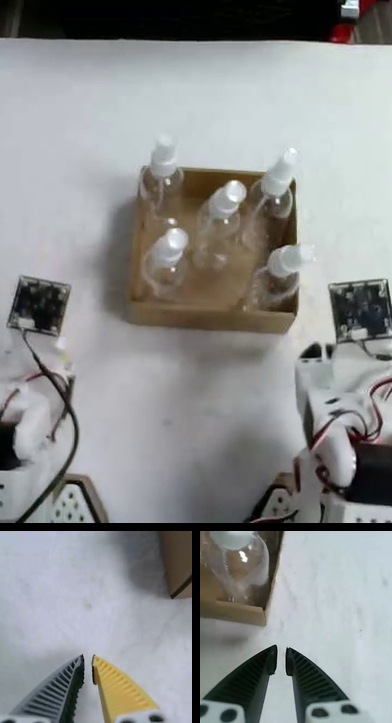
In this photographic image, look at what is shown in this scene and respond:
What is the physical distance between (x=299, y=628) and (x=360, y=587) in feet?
0.347

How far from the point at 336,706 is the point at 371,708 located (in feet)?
0.546

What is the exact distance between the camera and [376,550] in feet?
0.885

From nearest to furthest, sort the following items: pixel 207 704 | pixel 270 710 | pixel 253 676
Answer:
pixel 207 704 < pixel 253 676 < pixel 270 710

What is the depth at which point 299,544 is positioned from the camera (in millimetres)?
259

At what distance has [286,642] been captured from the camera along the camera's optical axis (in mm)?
224

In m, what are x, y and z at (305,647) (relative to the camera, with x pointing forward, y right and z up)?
(0.226, 0.012, -0.025)

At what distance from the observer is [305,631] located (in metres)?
0.230

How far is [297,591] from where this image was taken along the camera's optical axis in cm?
24.1

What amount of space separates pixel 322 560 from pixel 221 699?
22.9cm

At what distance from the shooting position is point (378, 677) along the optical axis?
8.93 inches

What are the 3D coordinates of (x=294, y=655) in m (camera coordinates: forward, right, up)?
(0.126, -0.001, -0.020)

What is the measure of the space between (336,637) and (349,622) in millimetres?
28

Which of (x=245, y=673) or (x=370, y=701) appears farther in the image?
(x=370, y=701)

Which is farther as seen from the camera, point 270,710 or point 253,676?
point 270,710

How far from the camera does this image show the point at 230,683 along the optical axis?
0.093m

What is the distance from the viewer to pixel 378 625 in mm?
245

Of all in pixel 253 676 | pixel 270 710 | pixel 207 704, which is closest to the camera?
pixel 207 704

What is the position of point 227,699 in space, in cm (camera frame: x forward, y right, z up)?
(8.3, -3.2, -3.3)

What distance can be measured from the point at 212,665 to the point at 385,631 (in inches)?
8.70

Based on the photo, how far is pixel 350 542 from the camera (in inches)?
10.66
